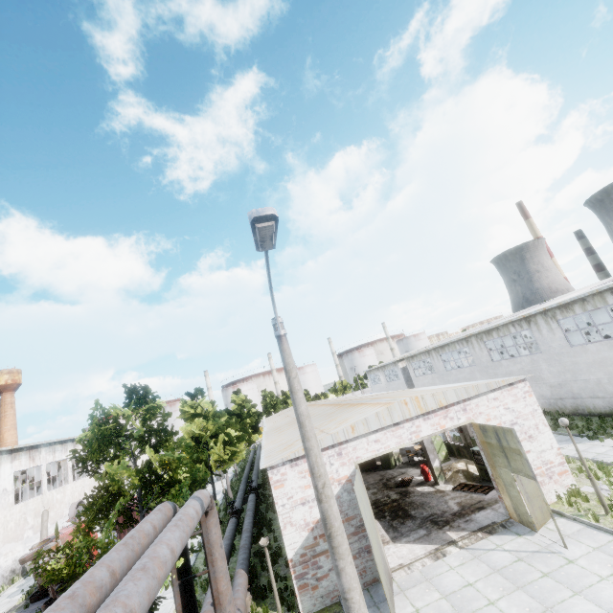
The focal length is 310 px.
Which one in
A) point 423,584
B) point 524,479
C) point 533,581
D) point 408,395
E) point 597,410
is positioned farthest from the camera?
point 597,410

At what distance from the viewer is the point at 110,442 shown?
33.5ft

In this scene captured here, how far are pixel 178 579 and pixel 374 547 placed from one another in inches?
237

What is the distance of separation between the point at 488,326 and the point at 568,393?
30.2ft

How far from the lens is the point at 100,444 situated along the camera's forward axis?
34.9 feet

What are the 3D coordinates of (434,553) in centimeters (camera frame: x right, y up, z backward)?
(494, -953, -1184)

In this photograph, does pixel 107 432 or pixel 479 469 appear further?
pixel 479 469

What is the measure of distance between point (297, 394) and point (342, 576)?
329 cm

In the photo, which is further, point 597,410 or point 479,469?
point 597,410

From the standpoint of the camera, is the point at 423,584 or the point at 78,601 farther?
the point at 423,584

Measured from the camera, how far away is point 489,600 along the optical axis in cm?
911

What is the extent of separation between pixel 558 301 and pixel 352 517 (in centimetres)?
2201

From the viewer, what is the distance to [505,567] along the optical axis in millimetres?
10195

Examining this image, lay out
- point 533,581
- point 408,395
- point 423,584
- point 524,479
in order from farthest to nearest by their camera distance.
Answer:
1. point 408,395
2. point 524,479
3. point 423,584
4. point 533,581

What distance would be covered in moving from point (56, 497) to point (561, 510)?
4069 centimetres

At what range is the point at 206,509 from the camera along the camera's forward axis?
926 cm

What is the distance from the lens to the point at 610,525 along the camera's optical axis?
10.7 m

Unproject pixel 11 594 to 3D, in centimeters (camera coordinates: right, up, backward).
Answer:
(-2065, -2018, -2148)

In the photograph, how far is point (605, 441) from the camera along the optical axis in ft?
56.0

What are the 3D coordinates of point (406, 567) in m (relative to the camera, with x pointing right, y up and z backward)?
(3.77, -9.83, -11.55)

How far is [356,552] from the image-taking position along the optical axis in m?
11.5

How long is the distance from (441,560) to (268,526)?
36.0 ft

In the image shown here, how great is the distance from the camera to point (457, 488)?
16.4 meters
